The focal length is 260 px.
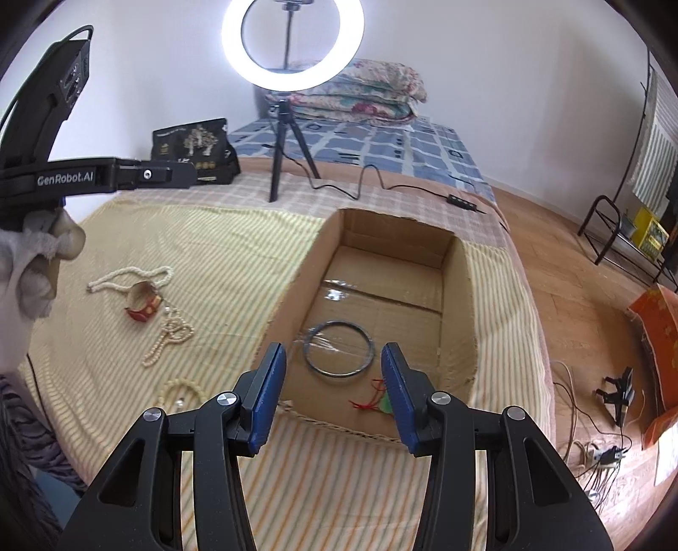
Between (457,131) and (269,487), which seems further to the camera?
(457,131)

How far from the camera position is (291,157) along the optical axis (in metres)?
0.653

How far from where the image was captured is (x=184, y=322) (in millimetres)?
273

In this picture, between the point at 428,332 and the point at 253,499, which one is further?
the point at 428,332

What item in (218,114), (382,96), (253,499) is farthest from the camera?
(382,96)

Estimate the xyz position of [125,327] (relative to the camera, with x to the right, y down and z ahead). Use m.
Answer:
(-0.276, 0.060, 0.261)

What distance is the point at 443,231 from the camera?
31.3 cm

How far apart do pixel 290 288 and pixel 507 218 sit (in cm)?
138.4

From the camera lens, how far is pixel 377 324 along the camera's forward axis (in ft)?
0.931

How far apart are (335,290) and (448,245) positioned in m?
0.161

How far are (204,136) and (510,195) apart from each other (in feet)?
5.740

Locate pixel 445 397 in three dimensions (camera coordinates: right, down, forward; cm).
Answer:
(3.6, 3.7, 7.3)

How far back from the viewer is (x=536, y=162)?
1.195 meters

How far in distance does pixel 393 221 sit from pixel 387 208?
0.491ft

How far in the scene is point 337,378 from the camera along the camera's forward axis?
0.237 meters

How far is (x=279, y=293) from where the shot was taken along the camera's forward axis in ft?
1.022

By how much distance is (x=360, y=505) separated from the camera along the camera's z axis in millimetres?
159
